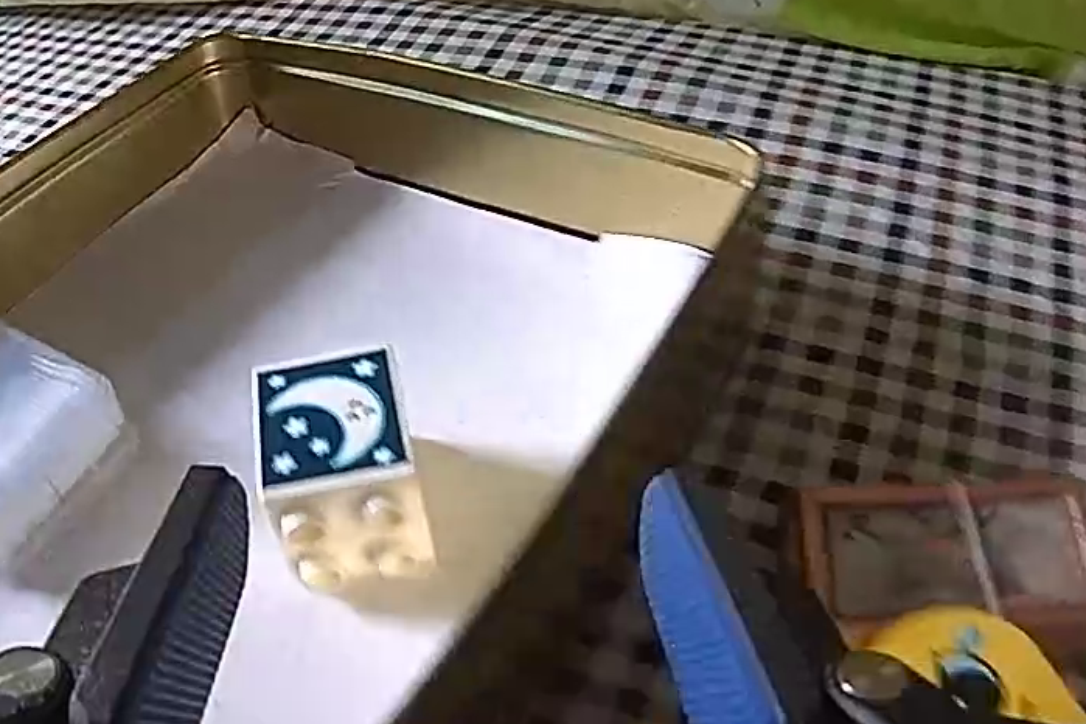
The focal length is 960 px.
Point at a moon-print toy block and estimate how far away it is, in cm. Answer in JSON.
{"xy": [337, 473], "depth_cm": 18.2}
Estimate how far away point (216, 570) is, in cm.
10.1
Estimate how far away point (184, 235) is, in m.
0.30
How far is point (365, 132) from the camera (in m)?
0.32
